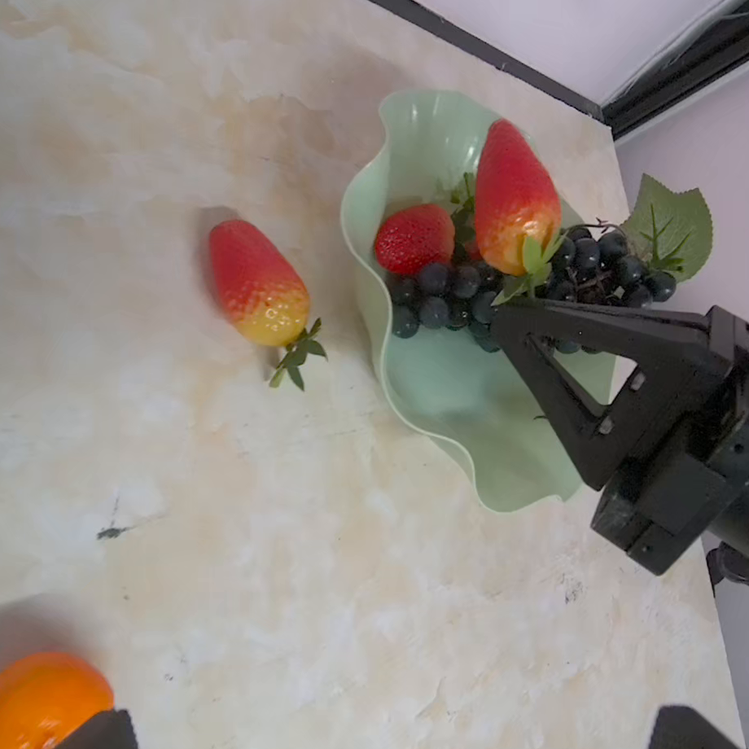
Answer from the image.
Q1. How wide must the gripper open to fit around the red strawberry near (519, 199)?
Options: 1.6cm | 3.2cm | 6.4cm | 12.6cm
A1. 3.2cm

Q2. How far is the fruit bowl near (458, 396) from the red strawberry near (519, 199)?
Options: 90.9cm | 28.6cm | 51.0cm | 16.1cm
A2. 16.1cm

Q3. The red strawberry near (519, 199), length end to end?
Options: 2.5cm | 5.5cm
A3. 5.5cm

